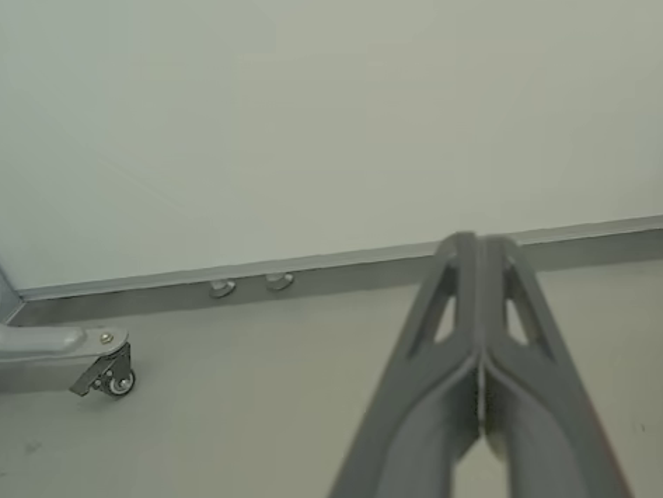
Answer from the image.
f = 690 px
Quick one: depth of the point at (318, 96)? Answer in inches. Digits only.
29.5
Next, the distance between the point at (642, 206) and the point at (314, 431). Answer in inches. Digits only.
17.4
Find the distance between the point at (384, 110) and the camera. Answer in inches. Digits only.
29.3
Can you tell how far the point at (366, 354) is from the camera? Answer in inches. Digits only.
32.1
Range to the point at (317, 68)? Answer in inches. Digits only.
28.9
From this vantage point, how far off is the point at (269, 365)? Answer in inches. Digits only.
33.6
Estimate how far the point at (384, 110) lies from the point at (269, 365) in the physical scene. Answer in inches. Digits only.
13.1
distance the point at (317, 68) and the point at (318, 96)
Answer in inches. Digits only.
1.3
